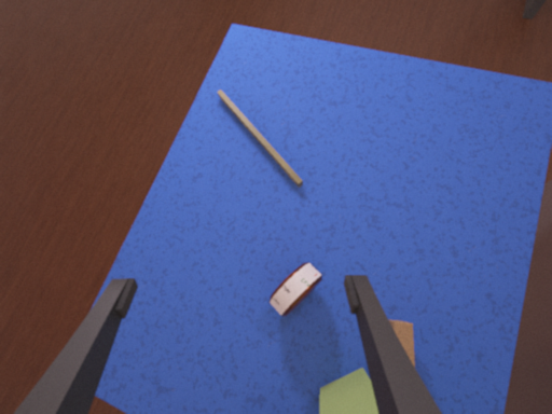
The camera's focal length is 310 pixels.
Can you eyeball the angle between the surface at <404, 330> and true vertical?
approx. 90°
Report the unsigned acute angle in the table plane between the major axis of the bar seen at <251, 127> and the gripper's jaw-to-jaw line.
approx. 53°
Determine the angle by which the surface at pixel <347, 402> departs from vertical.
approx. 0°
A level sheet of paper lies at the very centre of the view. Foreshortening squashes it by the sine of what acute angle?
approx. 71°
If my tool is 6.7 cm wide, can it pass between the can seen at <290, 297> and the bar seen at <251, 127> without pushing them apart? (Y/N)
Y
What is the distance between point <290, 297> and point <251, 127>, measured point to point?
approx. 32.6 cm
